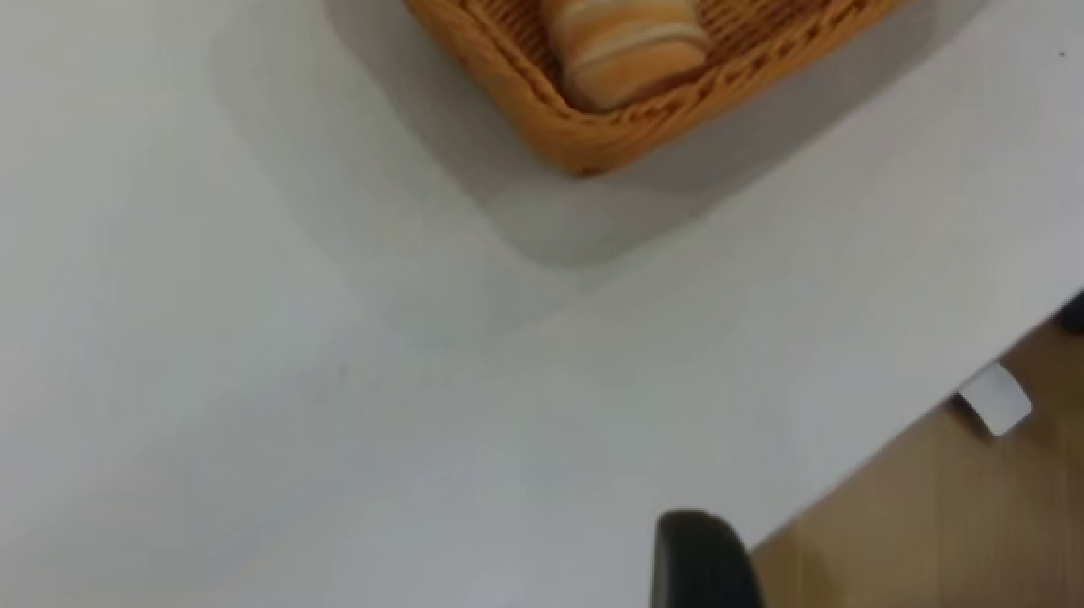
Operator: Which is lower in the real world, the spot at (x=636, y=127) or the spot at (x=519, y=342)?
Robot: The spot at (x=519, y=342)
